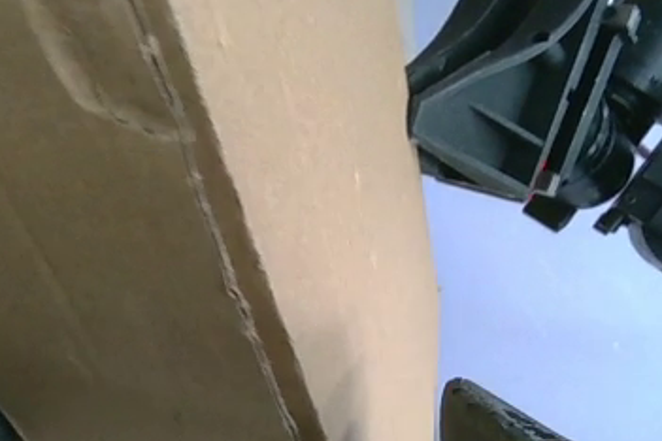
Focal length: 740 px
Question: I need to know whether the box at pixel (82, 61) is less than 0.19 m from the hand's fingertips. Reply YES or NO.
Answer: YES

